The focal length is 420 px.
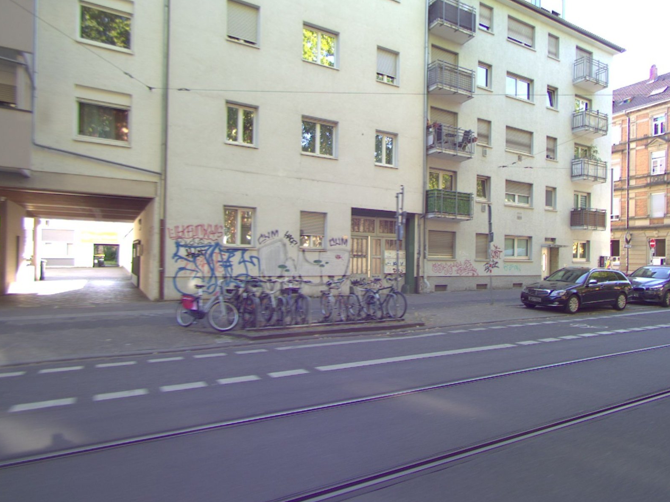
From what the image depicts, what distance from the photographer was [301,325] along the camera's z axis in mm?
9118

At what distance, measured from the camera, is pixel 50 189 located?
528 inches

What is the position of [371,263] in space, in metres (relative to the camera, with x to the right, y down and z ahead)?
(1.60, 0.52, 17.88)

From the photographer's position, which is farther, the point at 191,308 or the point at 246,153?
the point at 246,153

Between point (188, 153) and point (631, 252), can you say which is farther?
point (631, 252)

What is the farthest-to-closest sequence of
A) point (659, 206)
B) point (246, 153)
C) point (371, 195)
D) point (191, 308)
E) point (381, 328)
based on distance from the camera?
1. point (659, 206)
2. point (371, 195)
3. point (246, 153)
4. point (381, 328)
5. point (191, 308)

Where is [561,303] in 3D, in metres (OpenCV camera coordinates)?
(7.35, 1.65, 13.27)

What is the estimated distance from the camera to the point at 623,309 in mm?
13432

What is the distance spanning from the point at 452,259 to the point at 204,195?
37.6 ft

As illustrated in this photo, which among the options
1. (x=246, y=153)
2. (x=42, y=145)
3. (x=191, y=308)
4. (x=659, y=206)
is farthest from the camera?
(x=659, y=206)

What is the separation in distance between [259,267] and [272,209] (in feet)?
6.75

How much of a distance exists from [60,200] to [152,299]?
687cm

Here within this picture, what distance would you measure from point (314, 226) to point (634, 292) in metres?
13.1

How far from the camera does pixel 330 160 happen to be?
16146 millimetres

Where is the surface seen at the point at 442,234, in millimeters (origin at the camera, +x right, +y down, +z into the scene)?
(5044, -757, 19382)

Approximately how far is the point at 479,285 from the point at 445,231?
3241 millimetres

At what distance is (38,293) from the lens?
1346cm

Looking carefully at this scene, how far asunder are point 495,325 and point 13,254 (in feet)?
57.0

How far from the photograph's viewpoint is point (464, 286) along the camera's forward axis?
19829 mm

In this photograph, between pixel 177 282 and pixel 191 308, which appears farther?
pixel 177 282

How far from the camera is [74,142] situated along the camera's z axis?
12.4m

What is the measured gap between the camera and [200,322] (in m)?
9.53

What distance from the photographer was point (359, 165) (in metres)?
16.7
